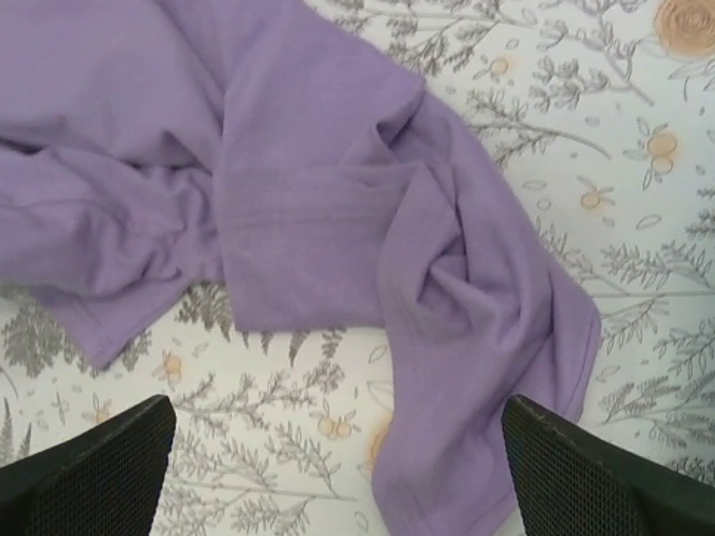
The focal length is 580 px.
**Question:** From the jaws, how far left or right is the fabric @ (129, 146)? Use a full sentence.
**Answer:** The left-right offset of the fabric @ (129, 146) with respect to the end effector is 125 millimetres left.

**Question:** if the hand moves 100 millimetres straight ahead, does it still fall short of the fabric @ (129, 146)
**Answer:** yes

